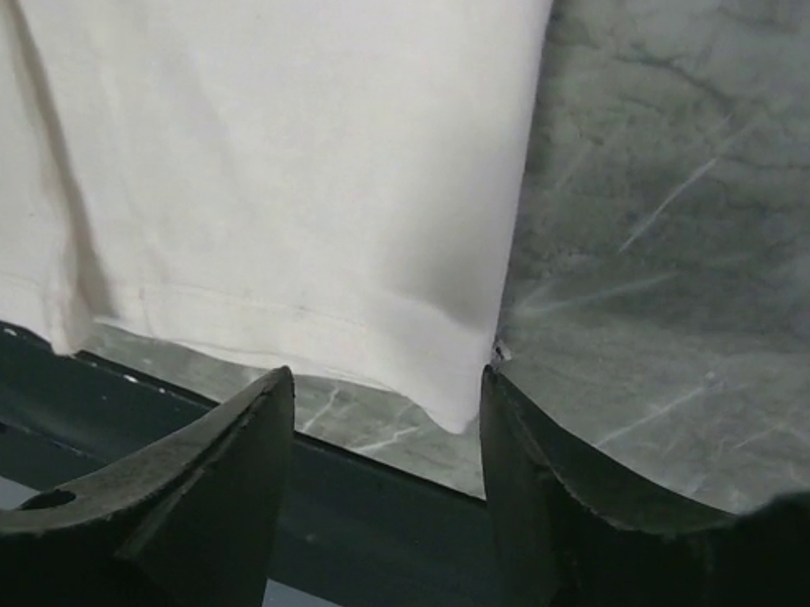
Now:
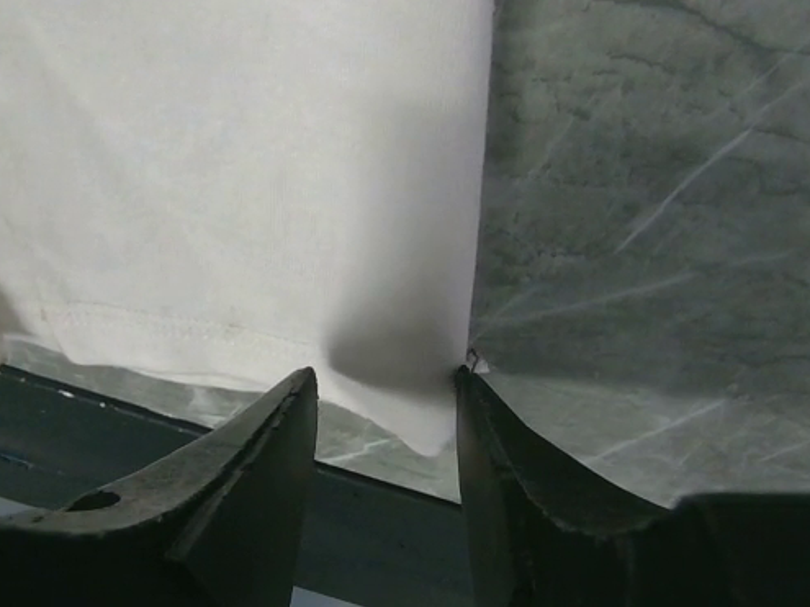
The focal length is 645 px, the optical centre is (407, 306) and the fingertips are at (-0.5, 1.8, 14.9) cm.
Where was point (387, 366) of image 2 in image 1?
[428, 350]
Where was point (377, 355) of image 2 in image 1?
[420, 339]
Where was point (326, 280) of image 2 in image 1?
[388, 269]
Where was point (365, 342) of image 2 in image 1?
[412, 327]
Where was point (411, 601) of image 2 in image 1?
out of view
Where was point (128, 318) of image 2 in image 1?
[213, 298]
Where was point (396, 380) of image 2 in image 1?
[434, 363]
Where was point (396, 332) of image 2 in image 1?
[439, 319]
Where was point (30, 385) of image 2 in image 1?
[100, 369]
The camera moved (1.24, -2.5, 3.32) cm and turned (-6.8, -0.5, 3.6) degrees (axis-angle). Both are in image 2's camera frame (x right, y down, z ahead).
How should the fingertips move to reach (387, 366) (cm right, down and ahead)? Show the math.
Match in image 1: (428, 350)
Lens distortion: small
With the camera's turn undone = (428, 350) rotated by (6.8, 0.5, -3.6) degrees = (434, 272)
Parallax in y = 272 - 366 = -94 px
Pixels from centre = 272 - 306 = -34 px
Depth = (focal length · move down - pixels from centre · move ahead) / parallax = (645 · (-2.5) - (-34) · 3.32) / (-94) = (-1612.5 - (-112.88)) / (-94) = -1499.62 / (-94) = 16.0 cm
Right of the camera = (x - centre x) · depth / focal length = (387 - 407) · 16.0 / 645 = -0.5 cm
Down from the camera = (y - centre y) · depth / focal length = (366 - 306) · 16.0 / 645 = 1.5 cm
Offset = (right, down, depth) - fingertips = (-0.5, 1.5, 16.0) - (-0.5, 1.8, 14.9) = (0.0, -0.3, 1.1) cm
Between the fingers? maybe
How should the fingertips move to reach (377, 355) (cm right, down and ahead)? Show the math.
Match in image 1: (420, 339)
Lens distortion: small
With the camera's turn undone = (420, 339) rotated by (6.8, 0.5, -3.6) degrees = (425, 261)
Parallax in y = 261 - 355 = -94 px
Pixels from centre = 261 - 306 = -45 px
Depth = (focal length · move down - pixels from centre · move ahead) / parallax = (645 · (-2.5) - (-45) · 3.32) / (-94) = (-1612.5 - (-149.4)) / (-94) = -1463.1 / (-94) = 15.6 cm
Right of the camera = (x - centre x) · depth / focal length = (377 - 407) · 15.6 / 645 = -0.7 cm
Down from the camera = (y - centre y) · depth / focal length = (355 - 306) · 15.6 / 645 = 1.2 cm
Offset = (right, down, depth) - fingertips = (-0.7, 1.2, 15.6) - (-0.5, 1.8, 14.9) = (-0.2, -0.6, 0.7) cm
Between the fingers? maybe
